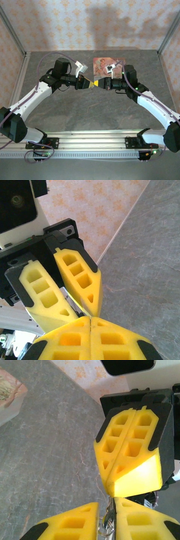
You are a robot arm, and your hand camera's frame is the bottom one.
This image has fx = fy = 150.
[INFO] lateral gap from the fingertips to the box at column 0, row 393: 21.2 cm to the left.
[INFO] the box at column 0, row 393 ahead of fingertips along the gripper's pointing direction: 24.2 cm.
